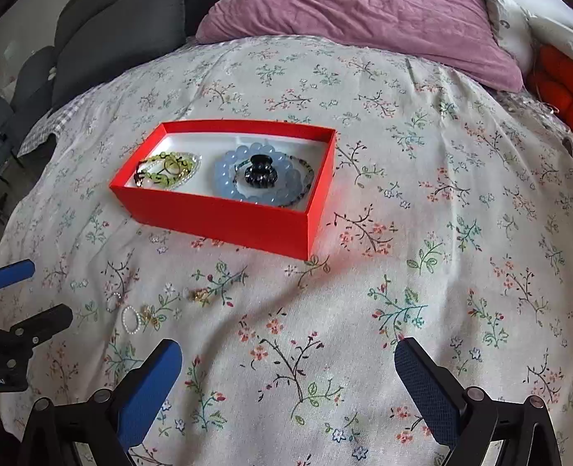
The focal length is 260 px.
Answer this for the image: point <254, 171> closer to the camera than point <412, 68>? (Y/N)
Answer: Y.
How far away does point <175, 328> sit from the point where this was shot (cm)? Round it. Leave out the unit.
Answer: 17
What's the 3D distance point <494, 321> to point <175, 328> (cm)? Round it. Leave out the unit.
Answer: 24
Find the distance between point <398, 168> and the camera. (in cm) Round it. Leave out the unit.
Answer: 23
